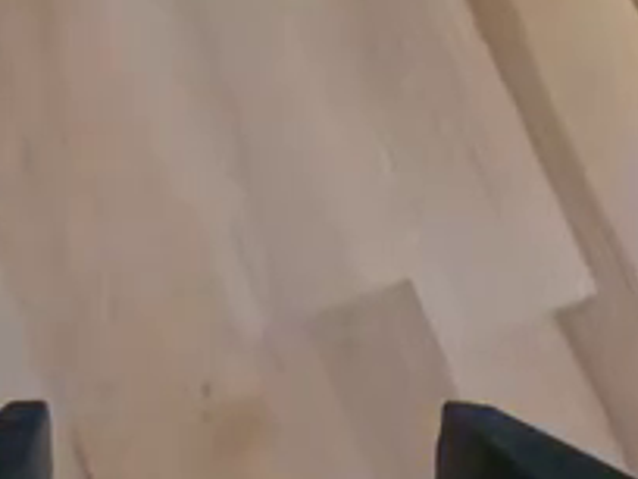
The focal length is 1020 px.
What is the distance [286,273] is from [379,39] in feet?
0.218

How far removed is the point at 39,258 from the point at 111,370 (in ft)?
0.102

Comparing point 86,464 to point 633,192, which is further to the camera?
point 633,192

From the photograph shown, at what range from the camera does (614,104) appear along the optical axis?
0.277m

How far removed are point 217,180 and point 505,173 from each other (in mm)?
73

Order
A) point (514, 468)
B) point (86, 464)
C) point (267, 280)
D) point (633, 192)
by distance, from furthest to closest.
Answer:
point (633, 192)
point (267, 280)
point (86, 464)
point (514, 468)

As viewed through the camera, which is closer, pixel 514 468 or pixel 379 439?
pixel 514 468

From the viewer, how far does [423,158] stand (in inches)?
10.26

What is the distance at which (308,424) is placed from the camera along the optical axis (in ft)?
0.779

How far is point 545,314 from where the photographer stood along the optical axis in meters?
0.258

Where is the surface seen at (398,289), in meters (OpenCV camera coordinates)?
(0.018, 0.012, 0.251)

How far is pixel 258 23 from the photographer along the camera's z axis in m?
0.259

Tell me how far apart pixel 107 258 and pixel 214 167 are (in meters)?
0.034

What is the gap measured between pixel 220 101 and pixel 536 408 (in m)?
0.106

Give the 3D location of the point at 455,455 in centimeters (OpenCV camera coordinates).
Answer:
(1.3, 2.2, 10.4)

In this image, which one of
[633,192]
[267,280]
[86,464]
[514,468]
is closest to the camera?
[514,468]

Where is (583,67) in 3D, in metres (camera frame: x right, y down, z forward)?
(0.067, -0.044, 0.278)

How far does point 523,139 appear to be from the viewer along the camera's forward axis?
26.9 cm

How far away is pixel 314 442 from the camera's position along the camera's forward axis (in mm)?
237

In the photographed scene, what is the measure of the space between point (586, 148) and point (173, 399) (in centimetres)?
12.3

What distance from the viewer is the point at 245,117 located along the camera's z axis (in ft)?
0.826

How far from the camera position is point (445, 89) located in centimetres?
26.7
